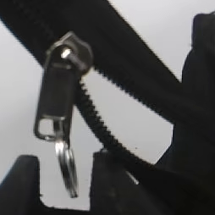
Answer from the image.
* **distance from camera to the surface at column 12, row 76:** 38 cm.
* **nearest pick (the surface at column 135, row 118, the surface at column 119, row 194):** The surface at column 119, row 194.
* **farther object (the surface at column 111, row 176 | the surface at column 150, row 20):** The surface at column 150, row 20.
* **the surface at column 124, row 75 depth (from camera):** 11 cm.
* **direct distance the surface at column 150, row 20–the surface at column 119, row 194:** 32 cm.
